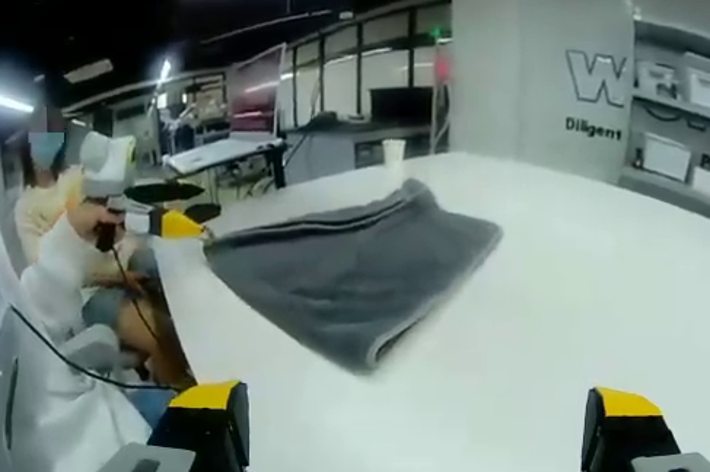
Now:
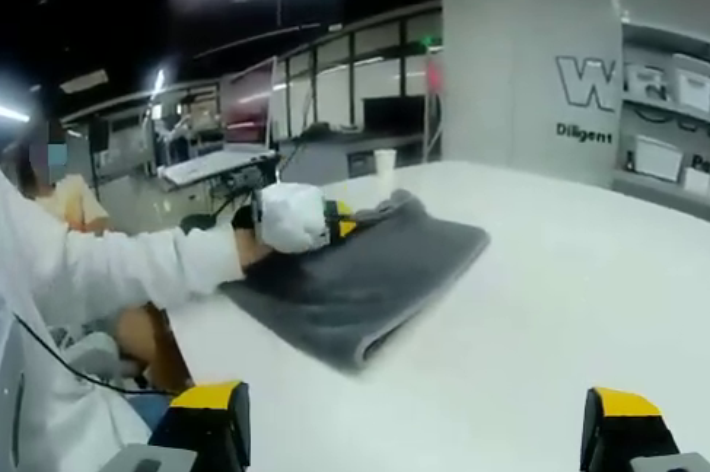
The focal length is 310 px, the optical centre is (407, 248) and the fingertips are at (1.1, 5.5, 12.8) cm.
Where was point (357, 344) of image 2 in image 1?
[370, 343]
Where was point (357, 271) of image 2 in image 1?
[368, 266]
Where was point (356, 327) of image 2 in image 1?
[367, 325]
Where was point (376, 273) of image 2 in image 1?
[387, 267]
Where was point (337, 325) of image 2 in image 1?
[347, 322]
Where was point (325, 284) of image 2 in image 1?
[334, 279]
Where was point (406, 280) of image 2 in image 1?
[418, 276]
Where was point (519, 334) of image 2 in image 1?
[533, 334]
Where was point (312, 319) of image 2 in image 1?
[321, 316]
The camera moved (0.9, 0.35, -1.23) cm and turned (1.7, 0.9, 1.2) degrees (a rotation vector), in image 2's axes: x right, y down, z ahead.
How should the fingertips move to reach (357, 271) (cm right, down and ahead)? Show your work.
In image 1: (368, 266)
Lens distortion: small
Corrected for the turn = (368, 266) rotated by (-1.7, -0.9, -1.2) degrees = (363, 276)
Shift in x = 363 - 357 = 6 px, too small to triangulate
Depth: about 38.2 cm
Right of the camera = (x - centre x) * depth / focal length = (357 - 407) * 38.2 / 310 = -6.2 cm
Down from the camera = (y - centre y) * depth / focal length = (271 - 248) * 38.2 / 310 = 2.8 cm
From the fingertips = (right, down, depth) - fingertips = (-6.2, 2.8, 38.2) - (1.1, 5.5, 12.8) = (-7.3, -2.7, 25.4) cm
Would the fingertips close on that exact spot? no
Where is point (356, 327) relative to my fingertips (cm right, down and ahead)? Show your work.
In image 1: (367, 325)
Lens distortion: small
Corrected for the turn = (367, 325) rotated by (-1.7, -0.9, -1.2) degrees = (363, 336)
Shift in y = 336 - 327 = 9 px, too small to triangulate
Depth: about 28.1 cm
Right of the camera: about -4.8 cm
Down from the camera: about 7.4 cm
From the fingertips = (right, down, depth) - fingertips = (-4.8, 7.4, 28.1) - (1.1, 5.5, 12.8) = (-5.9, 1.9, 15.3) cm
Would the fingertips close on that exact spot? no
